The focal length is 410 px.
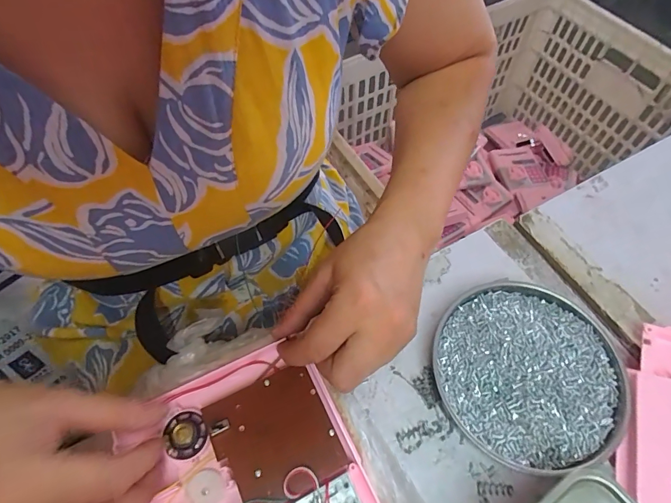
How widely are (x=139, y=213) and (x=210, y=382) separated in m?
0.124

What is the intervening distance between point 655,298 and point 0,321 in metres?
0.923

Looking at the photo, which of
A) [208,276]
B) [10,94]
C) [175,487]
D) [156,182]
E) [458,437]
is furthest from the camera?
[208,276]

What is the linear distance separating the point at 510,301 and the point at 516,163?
37.22 inches

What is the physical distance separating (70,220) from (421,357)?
0.256m

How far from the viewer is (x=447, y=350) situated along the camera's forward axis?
1.015 feet

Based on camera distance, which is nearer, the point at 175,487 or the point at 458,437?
the point at 175,487

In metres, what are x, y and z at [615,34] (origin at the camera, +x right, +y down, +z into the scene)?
(0.696, -0.540, 1.008)

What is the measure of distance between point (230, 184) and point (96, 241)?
0.263 ft

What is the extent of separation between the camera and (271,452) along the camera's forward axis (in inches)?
10.05

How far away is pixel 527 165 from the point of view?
3.842ft

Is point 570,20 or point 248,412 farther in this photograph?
point 570,20

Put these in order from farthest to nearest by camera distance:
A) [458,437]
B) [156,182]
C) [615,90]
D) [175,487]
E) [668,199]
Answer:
[615,90], [668,199], [458,437], [175,487], [156,182]

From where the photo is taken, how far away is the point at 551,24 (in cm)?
114.9

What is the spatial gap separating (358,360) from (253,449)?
8.8cm

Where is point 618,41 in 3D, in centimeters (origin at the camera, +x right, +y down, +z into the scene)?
(70.6, -52.4, 101.1)

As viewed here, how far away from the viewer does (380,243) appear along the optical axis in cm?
27.6

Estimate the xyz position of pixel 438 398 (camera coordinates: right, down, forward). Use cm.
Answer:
(7.7, 11.1, 30.5)

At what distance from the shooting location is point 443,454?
290mm

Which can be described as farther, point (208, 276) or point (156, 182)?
point (208, 276)

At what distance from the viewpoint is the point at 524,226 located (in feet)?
1.240

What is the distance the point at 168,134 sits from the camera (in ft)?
0.682

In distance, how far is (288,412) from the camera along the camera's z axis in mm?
267
